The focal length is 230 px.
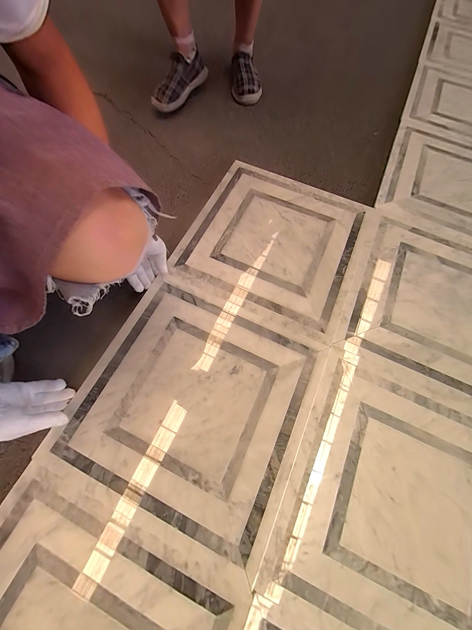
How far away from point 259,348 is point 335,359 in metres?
0.152

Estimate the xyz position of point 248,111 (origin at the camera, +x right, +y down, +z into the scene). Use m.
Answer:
(0.042, -0.689, 0.766)

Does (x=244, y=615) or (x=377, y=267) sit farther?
(x=377, y=267)

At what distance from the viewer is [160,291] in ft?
1.599

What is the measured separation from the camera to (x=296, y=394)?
0.425m

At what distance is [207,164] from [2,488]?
0.830 metres

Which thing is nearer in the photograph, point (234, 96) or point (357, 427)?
point (357, 427)

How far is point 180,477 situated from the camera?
0.372 m

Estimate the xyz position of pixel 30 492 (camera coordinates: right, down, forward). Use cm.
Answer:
(-32.5, 28.1, 35.4)

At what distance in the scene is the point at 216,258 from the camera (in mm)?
525

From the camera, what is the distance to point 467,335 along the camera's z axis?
0.478m

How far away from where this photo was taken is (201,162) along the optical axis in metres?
0.660

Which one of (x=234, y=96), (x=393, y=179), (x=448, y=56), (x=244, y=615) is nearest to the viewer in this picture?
(x=244, y=615)

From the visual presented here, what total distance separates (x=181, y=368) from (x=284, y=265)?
318 mm

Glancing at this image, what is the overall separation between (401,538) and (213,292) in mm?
526

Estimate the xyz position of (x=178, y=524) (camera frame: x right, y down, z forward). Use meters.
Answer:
(-0.089, 0.326, 0.349)

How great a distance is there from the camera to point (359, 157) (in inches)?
29.47

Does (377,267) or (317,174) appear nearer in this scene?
(377,267)

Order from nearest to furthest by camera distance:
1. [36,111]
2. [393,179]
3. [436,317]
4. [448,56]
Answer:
[36,111] < [436,317] < [393,179] < [448,56]

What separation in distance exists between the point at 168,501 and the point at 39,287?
368mm

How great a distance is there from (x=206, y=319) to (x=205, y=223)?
0.256 m

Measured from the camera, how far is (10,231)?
15.5 centimetres

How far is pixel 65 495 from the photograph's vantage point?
356mm
